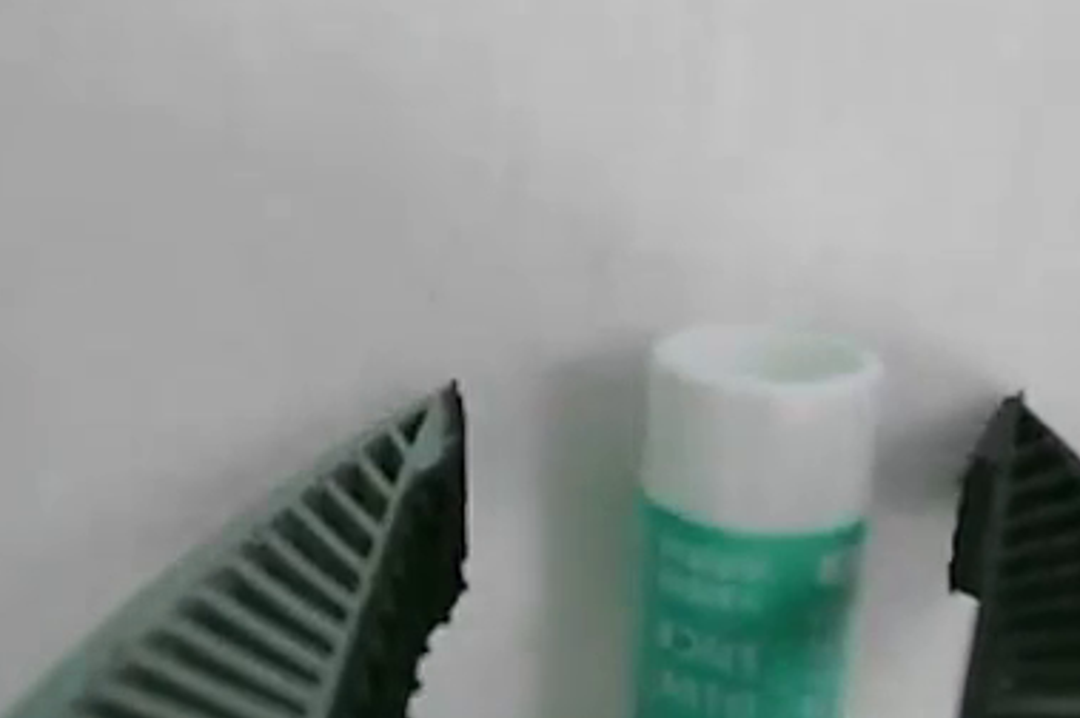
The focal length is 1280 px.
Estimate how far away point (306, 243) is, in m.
0.136
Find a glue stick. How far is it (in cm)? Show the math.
Location: (748, 653)
Edges: (637, 599), (850, 613)
Apparent size = sqrt((850 - 637)^2 + (613 - 599)^2) = 213 px
Actual size: about 2.0 cm
Distance = focal length * actual size / apparent size = 1280 * 2.0 / 213 = 12.0 cm
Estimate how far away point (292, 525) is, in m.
0.108
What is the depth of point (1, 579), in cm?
14.7
